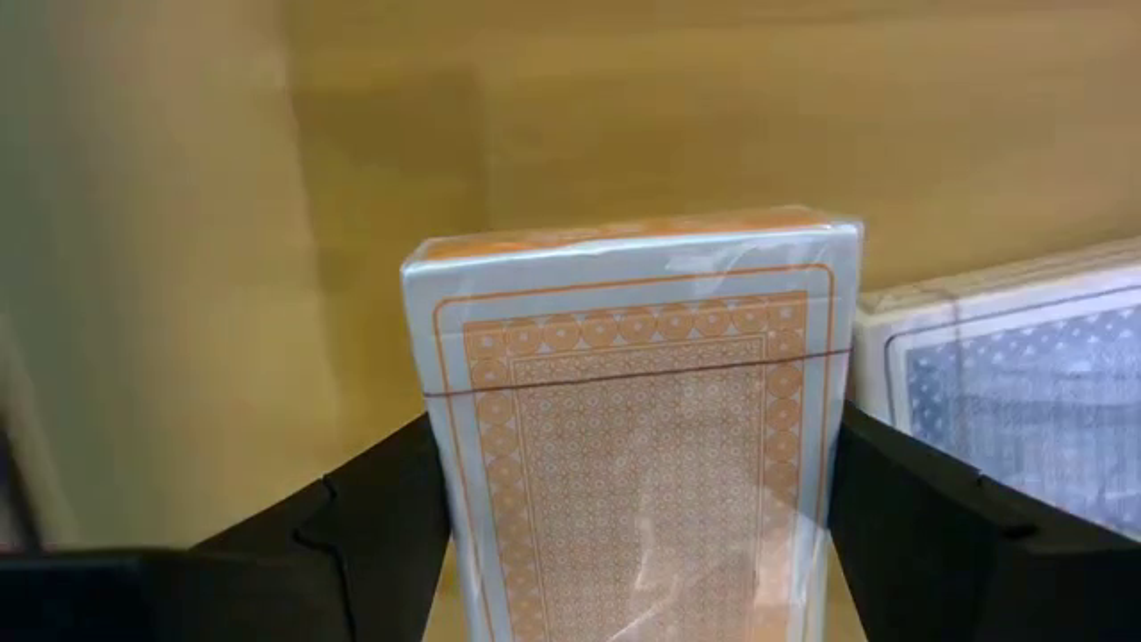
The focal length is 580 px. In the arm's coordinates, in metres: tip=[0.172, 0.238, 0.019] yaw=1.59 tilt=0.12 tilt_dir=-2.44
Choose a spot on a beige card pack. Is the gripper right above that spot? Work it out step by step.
Beige card pack: at (644, 419)
Spot straight below the gripper: (629, 427)
Offset right in the image ≈ 0.002 m
Offset up in the image ≈ 0.011 m
Image right, in the arm's axes = (cos(yaw), sin(yaw)) = (cos(1.59), sin(1.59)) = (-0.019, 1.000)
Image up, in the arm's axes = (-sin(yaw), cos(yaw)) = (-1.000, -0.019)
Move = offset right × image right + offset up × image up = 0.002 × (-0.019, 1.000) + 0.011 × (-1.000, -0.019) = (-0.011, 0.002) m
Target = tip + move = (0.172, 0.238) + (-0.011, 0.002) = (0.161, 0.240) m
Length of the move = √((-0.011)² + 0.002²) = 0.011 m
Lined up (within 0.02 m)? 0.011 < 0.02, so yes
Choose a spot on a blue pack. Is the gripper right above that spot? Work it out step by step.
Blue pack: at (1024, 386)
Spot straight below the gripper: (629, 427)
Offset right in the image ≈ 0.079 m
Offset up in the image ≈ 0.005 m
Image right, in the arm's axes = (cos(yaw), sin(yaw)) = (cos(1.59), sin(1.59)) = (-0.019, 1.000)
Image up, in the arm's axes = (-sin(yaw), cos(yaw)) = (-1.000, -0.019)
Move = offset right × image right + offset up × image up = 0.079 × (-0.019, 1.000) + 0.005 × (-1.000, -0.019) = (-0.007, 0.079) m
Target = tip + move = (0.172, 0.238) + (-0.007, 0.079) = (0.165, 0.317) m
Length of the move = √((-0.007)² + 0.079²) = 0.079 m
Lined up (within 0.02 m)? 0.079 ≥ 0.02, so no
